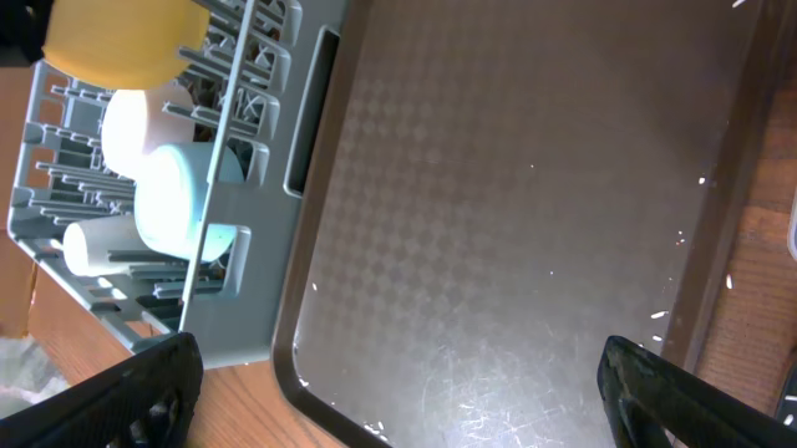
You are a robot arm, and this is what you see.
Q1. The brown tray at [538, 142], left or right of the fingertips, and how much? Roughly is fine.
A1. Right: 9 centimetres.

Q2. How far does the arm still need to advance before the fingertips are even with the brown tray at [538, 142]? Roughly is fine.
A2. 19 centimetres.

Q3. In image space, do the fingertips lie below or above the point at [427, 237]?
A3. Below.

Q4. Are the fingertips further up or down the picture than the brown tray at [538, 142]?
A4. Down.

